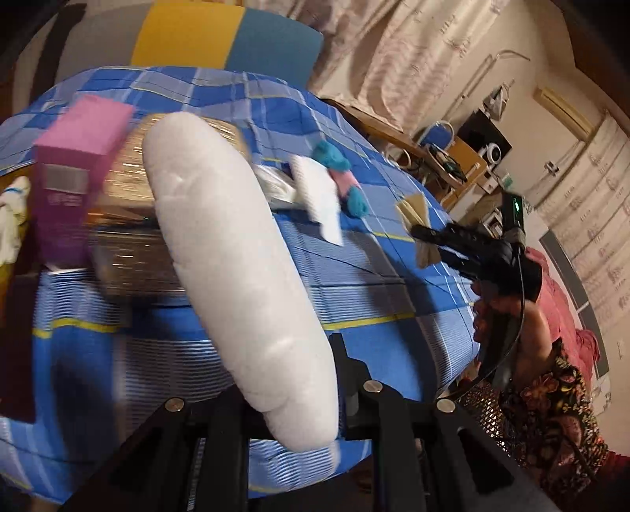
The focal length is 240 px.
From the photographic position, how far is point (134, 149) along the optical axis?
0.396ft

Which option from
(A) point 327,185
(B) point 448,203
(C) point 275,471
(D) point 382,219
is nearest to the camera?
(C) point 275,471

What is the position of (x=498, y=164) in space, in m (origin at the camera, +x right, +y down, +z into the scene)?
(2.064, -1.205, 1.838)

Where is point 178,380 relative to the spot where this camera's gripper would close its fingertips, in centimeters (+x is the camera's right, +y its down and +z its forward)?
(-9.4, 4.1, 1.5)

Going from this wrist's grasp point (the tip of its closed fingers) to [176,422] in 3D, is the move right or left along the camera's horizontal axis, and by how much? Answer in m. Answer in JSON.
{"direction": "left", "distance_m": 0.041}

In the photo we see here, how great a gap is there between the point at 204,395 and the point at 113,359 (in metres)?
0.074

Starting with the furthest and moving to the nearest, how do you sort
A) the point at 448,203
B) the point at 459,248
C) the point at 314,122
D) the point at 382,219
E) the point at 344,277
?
the point at 448,203 > the point at 314,122 > the point at 382,219 > the point at 344,277 > the point at 459,248

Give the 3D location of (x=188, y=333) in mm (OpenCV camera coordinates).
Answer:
(-97, 47, 173)

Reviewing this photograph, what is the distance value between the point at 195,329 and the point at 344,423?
0.154m

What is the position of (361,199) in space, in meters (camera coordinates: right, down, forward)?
(0.083, -0.121, 0.370)

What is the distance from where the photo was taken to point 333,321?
244mm

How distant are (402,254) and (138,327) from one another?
379mm

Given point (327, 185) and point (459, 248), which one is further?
point (327, 185)

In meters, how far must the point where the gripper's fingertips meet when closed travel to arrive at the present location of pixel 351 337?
0.122

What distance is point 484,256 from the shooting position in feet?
0.664

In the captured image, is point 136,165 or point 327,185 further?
point 327,185

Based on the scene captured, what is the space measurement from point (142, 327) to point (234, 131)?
0.195 meters

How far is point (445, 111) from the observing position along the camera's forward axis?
4.748ft

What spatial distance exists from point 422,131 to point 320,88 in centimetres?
111.2

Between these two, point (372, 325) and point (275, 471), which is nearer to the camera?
point (275, 471)

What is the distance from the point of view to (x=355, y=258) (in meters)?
0.322

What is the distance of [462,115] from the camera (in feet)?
4.969

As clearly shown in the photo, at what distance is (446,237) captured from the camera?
23.6 centimetres

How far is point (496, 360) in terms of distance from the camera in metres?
0.182

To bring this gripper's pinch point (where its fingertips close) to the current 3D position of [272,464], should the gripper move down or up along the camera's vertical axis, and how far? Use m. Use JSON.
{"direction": "down", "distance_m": 0.104}

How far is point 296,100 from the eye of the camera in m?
0.558

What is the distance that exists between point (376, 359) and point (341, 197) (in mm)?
264
